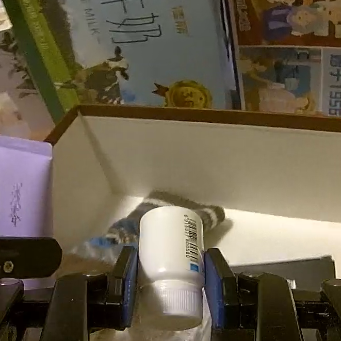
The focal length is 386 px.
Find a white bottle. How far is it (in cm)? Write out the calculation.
Pixel: (171, 256)
Edges: (171, 206), (171, 330)
Apparent size = 330 − 206 = 124 px
Physical size ≈ 4.6 cm
Distance = focal length × physical size ÷ apparent size = 386 × 4.6 ÷ 124 = 14.3 cm
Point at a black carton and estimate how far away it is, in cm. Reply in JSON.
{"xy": [300, 266], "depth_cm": 22.8}
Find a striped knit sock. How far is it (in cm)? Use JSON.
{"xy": [212, 215], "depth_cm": 32.8}
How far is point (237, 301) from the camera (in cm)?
9.8
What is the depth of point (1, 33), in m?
0.362
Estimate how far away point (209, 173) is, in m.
0.334
